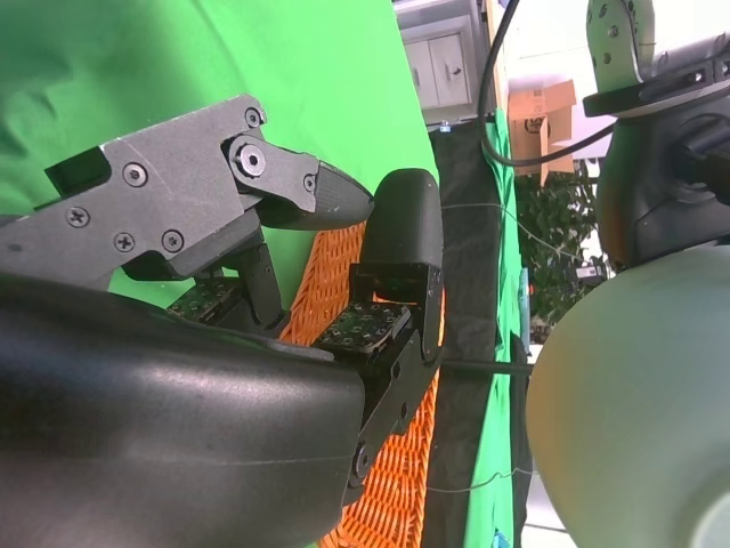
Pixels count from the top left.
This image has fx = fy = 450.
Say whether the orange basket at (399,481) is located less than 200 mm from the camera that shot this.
Nope

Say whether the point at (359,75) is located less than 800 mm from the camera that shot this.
Yep

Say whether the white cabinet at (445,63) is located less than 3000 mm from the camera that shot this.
Yep

